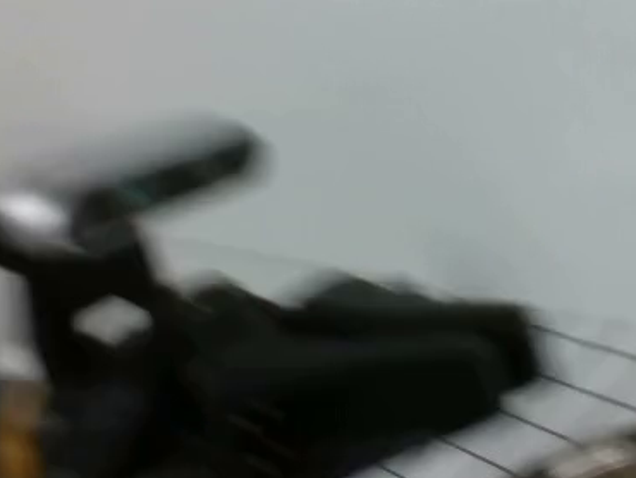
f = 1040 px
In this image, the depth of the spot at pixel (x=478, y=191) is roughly 75 cm.
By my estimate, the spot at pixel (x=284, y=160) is 94 cm from the camera.
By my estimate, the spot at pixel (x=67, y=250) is 30 cm from the camera.
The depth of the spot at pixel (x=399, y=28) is 68 cm.
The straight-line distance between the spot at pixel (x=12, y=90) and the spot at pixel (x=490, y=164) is 56 cm.
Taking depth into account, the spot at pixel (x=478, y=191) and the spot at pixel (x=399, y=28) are 14 cm apart.
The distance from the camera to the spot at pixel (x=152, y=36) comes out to 94 cm.
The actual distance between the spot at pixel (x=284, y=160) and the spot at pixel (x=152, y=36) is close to 16 cm.
